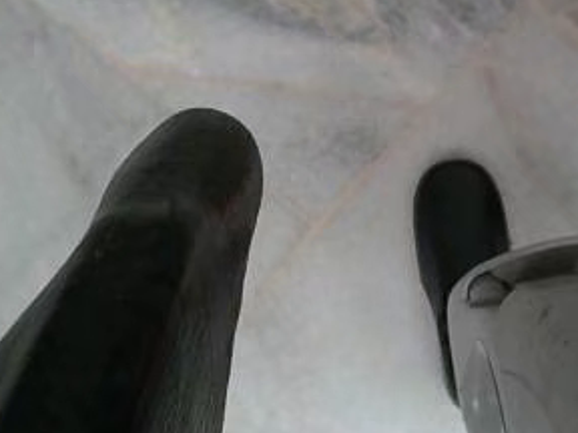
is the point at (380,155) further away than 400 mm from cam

yes

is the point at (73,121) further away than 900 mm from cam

no

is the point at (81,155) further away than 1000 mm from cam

no

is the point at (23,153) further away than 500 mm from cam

yes

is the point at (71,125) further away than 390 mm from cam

yes

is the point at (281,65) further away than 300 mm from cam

yes

